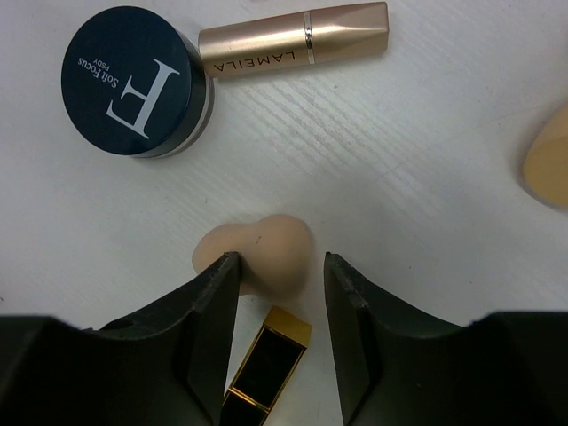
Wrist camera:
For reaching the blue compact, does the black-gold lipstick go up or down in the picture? Up.
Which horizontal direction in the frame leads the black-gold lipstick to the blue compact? Left.
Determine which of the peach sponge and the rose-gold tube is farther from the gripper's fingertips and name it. The rose-gold tube.
